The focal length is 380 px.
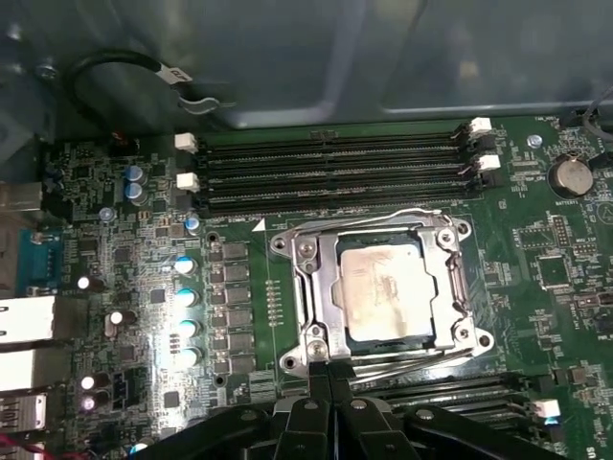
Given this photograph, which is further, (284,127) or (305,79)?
(284,127)

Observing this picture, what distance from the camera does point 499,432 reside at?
9.5 centimetres

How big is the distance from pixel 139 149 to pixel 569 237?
9.01 inches

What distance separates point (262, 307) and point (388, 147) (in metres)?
0.105

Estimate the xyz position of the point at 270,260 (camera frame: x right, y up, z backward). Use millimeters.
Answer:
(-16, -13, -184)

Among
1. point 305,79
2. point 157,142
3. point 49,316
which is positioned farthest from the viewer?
point 157,142

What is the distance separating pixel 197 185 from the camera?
0.175m

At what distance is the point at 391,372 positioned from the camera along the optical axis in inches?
6.89

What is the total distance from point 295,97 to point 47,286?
0.474 ft

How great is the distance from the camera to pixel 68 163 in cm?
18.8

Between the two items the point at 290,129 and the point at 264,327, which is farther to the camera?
the point at 290,129

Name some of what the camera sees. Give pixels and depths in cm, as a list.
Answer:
- coin battery [573, 174]: 20.1 cm
- cpu cover [452, 279]: 18.3 cm

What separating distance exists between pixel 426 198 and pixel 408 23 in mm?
85

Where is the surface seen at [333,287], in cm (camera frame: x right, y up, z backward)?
(1.4, -2.5, -17.7)

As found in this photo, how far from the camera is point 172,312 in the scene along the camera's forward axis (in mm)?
175

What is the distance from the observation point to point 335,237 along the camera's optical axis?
0.183 meters

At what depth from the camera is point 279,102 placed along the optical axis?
188 mm

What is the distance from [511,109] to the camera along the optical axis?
20.9cm
